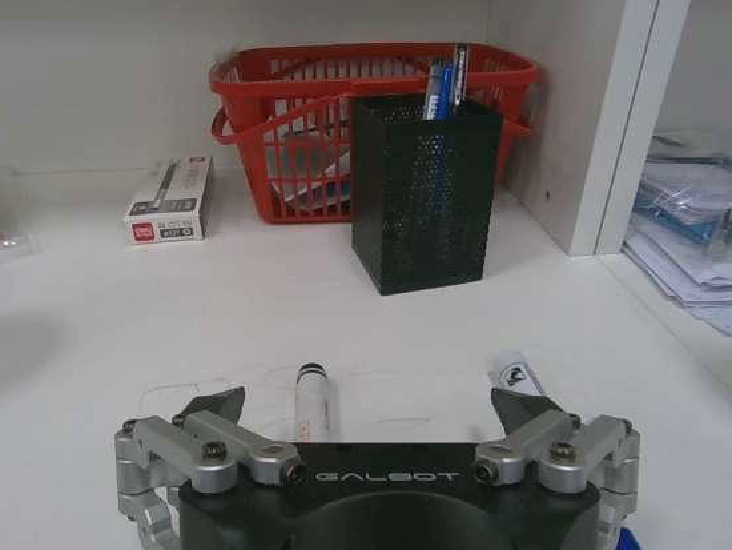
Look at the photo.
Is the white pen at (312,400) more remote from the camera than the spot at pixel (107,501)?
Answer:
Yes.
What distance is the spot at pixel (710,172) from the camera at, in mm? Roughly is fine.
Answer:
Roughly 373 mm.
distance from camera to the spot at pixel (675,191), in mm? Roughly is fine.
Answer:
Roughly 372 mm.
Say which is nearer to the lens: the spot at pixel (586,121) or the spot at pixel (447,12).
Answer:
The spot at pixel (586,121).
